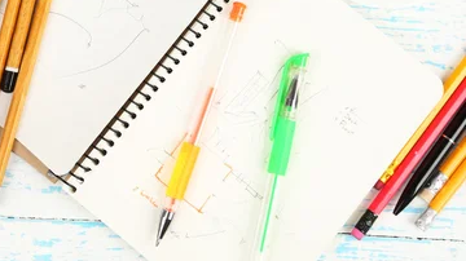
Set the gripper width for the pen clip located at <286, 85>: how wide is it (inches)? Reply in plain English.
Measured across, the pen clip located at <286, 85> comes to 0.2 in.
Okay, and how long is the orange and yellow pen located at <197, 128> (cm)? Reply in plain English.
The maximum extent of the orange and yellow pen located at <197, 128> is roughly 13.6 cm.
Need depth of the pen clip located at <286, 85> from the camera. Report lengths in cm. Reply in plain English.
The depth of the pen clip located at <286, 85> is 59.5 cm.
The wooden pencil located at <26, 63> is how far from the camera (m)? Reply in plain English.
The distance between the lens and the wooden pencil located at <26, 63> is 0.584 m.
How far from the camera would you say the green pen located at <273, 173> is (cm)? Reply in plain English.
Relative to the camera, the green pen located at <273, 173> sits at a depth of 58.8 cm.
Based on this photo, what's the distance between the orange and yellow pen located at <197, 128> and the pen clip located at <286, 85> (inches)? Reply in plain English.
The straight-line distance between the orange and yellow pen located at <197, 128> and the pen clip located at <286, 85> is 2.1 in.
